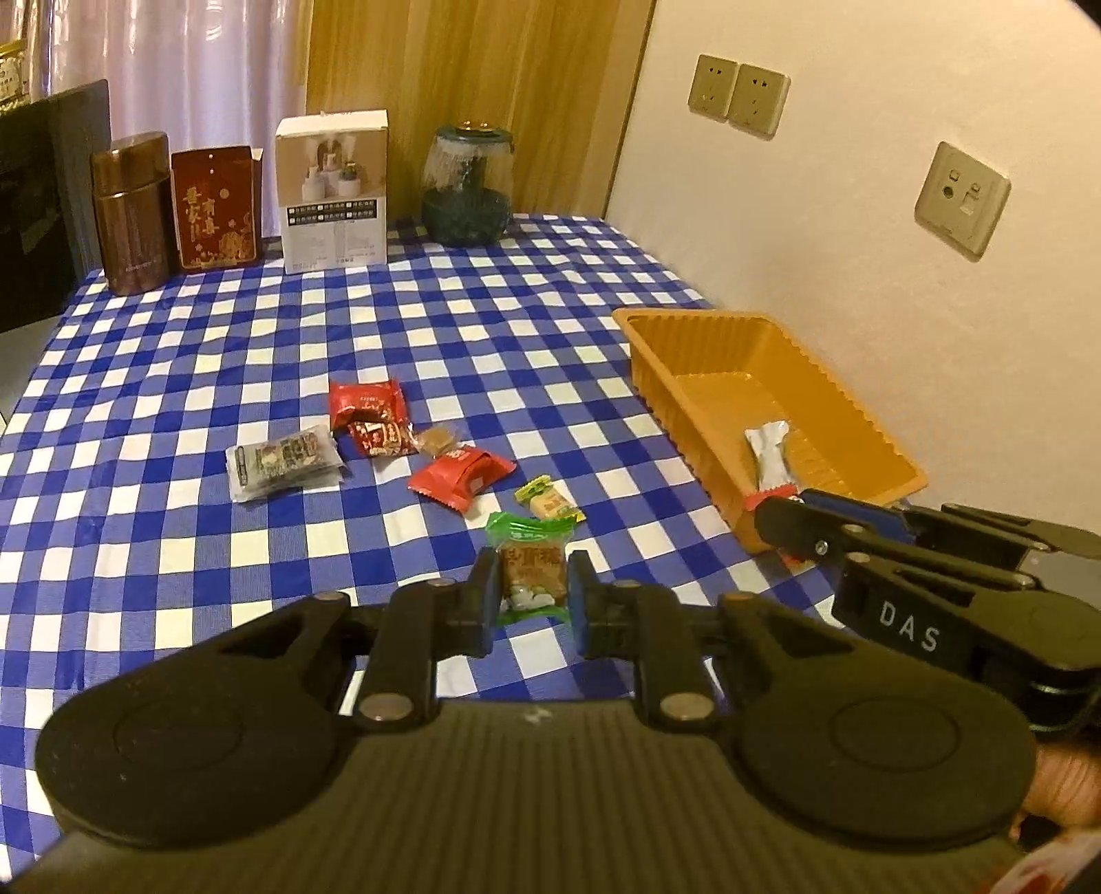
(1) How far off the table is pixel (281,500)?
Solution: 0.0 cm
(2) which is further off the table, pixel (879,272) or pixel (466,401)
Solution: pixel (879,272)
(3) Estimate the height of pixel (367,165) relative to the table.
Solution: 13.4 cm
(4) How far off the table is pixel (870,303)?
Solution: 14.0 cm
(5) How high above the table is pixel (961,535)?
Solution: 19.2 cm
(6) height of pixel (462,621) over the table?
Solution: 19.3 cm
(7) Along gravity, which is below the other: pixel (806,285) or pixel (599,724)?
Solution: pixel (806,285)
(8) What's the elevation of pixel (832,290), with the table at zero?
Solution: 12.3 cm
